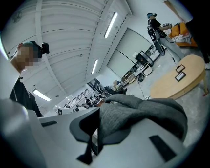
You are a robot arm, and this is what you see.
From the lens, the spot at (126, 49) is about 2.75 m away.
From the lens, the spot at (65, 95) is about 2.79 m away.
From the lens, the spot at (95, 42) is about 1.73 m away.
From the lens, the spot at (140, 78) is about 2.19 m away.
From the lens, the spot at (127, 72) is about 3.57 m away.
From the lens, the spot at (69, 73) is about 2.14 m away.
The camera is separated from the spot at (69, 89) by 3.09 m.
